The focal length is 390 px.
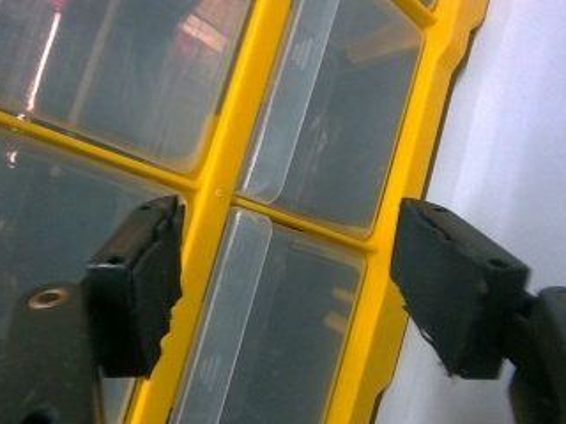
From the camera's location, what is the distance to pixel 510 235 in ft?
0.551

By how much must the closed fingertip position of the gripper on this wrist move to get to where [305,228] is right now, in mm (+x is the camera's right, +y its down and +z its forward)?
(8, 5, 53)

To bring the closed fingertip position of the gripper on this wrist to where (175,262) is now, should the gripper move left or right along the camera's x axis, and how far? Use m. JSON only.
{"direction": "left", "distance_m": 0.027}

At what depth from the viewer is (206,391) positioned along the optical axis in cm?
13.7

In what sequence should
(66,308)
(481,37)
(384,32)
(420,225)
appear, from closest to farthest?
(66,308) < (420,225) < (384,32) < (481,37)

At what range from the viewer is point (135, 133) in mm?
124

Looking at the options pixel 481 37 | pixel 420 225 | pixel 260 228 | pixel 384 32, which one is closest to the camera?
pixel 420 225

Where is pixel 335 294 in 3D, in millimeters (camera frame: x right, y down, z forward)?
(24, 38, 180)

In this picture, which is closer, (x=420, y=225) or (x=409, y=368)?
(x=420, y=225)

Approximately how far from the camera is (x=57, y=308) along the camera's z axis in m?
0.061

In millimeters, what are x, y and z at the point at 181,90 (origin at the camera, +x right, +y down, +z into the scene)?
(-36, -42, 132)

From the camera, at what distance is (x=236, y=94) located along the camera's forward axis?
5.44 inches

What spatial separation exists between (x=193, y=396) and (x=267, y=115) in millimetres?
106

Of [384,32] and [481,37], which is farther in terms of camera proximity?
[481,37]

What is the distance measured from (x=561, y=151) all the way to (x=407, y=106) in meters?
0.068

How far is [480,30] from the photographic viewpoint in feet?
0.682

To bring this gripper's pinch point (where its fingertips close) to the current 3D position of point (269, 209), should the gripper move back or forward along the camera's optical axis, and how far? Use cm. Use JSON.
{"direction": "forward", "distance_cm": 3.9}

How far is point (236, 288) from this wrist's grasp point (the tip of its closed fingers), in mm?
42

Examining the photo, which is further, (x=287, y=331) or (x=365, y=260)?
(x=365, y=260)

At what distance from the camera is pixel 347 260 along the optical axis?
18.3cm

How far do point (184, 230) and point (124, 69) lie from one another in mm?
57

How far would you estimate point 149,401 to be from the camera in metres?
0.128

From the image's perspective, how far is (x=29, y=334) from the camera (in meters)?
0.054

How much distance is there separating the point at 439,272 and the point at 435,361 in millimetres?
109

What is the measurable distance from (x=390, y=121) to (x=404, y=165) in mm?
23

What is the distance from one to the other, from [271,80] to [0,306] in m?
0.117

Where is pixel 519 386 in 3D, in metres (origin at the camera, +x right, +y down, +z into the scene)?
(0.043, 0.032, 0.074)
